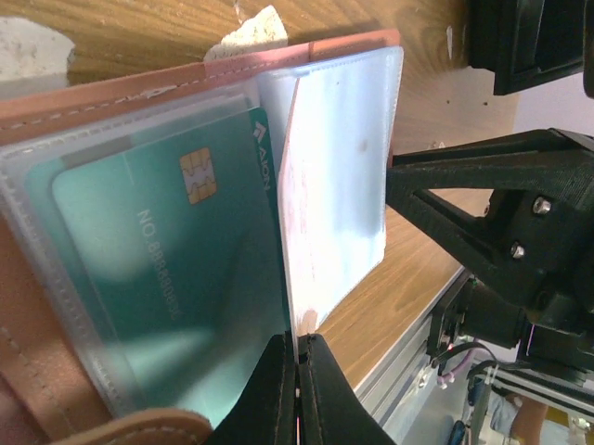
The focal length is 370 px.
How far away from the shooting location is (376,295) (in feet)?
0.705

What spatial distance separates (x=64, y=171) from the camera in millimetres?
61

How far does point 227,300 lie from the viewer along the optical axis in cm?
9.8

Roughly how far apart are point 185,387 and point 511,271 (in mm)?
135

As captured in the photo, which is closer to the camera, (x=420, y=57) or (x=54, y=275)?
(x=54, y=275)

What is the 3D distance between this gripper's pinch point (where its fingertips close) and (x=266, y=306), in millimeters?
22

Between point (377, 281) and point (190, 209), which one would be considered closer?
point (190, 209)

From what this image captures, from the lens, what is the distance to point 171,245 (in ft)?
0.262

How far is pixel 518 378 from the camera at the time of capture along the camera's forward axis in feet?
2.030

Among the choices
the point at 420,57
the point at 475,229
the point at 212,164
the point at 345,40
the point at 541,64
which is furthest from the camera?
the point at 541,64

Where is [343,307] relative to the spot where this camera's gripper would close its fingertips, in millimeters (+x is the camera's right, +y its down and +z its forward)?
(23, 6, 86)

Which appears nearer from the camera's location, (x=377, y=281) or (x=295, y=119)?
(x=295, y=119)

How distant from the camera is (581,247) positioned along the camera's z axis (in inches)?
5.43

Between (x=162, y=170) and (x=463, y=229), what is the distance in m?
0.143

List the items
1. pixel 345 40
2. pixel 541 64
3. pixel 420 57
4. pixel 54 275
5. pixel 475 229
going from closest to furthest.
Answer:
pixel 54 275
pixel 345 40
pixel 475 229
pixel 420 57
pixel 541 64

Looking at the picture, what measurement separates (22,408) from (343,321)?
0.465 ft

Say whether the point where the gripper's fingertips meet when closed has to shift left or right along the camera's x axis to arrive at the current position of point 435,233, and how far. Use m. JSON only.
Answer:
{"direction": "right", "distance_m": 0.063}

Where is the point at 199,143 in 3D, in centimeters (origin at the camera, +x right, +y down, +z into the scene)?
(-2.2, -1.9, 8.3)

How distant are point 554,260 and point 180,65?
15.0 centimetres

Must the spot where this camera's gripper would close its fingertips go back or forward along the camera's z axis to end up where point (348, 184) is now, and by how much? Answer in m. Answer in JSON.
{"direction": "forward", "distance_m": 0.041}

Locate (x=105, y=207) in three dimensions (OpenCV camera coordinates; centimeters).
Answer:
(-3.5, -0.4, 6.7)

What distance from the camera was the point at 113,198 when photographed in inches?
2.67

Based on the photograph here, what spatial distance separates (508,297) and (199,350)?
13.3 centimetres

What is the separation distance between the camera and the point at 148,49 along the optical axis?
0.075 m

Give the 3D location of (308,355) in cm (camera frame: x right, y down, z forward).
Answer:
(0.3, 2.8, 7.8)

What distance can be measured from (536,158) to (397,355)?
192 millimetres

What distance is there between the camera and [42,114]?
0.199ft
